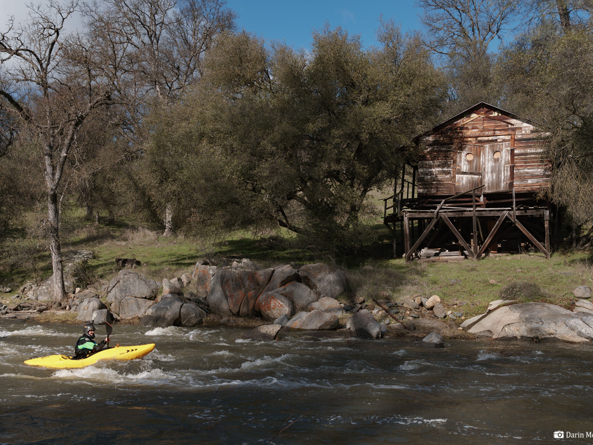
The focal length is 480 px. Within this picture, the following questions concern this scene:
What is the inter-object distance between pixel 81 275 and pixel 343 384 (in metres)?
16.4

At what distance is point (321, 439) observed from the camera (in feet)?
24.7

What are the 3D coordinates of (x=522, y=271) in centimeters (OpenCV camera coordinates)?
(948, 204, 2046)

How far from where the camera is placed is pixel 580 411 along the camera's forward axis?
28.1 ft

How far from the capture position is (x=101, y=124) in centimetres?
3394

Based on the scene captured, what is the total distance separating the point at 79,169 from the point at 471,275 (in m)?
23.7

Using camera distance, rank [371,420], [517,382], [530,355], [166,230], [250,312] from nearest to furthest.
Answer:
[371,420]
[517,382]
[530,355]
[250,312]
[166,230]

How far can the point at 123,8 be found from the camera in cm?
3704

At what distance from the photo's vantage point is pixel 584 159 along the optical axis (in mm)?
20775

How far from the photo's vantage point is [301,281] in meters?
19.9

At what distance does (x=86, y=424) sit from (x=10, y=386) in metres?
3.54

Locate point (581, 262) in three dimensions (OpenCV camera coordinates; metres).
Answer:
(12.10, 1.71, 20.79)

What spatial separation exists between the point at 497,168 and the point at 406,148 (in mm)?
4655

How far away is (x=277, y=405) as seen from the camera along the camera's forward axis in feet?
29.8

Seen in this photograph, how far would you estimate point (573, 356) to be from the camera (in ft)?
40.7

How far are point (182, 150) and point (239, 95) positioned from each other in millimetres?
5780

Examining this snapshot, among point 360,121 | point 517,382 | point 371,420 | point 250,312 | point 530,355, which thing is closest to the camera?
point 371,420

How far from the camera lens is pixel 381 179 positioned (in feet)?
88.1

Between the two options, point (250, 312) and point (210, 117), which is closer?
point (250, 312)

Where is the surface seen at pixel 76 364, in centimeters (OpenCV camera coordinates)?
(-539, 347, 1183)

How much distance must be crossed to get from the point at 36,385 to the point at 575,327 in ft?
47.0

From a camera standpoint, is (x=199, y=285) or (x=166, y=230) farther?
(x=166, y=230)

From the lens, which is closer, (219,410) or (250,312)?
(219,410)
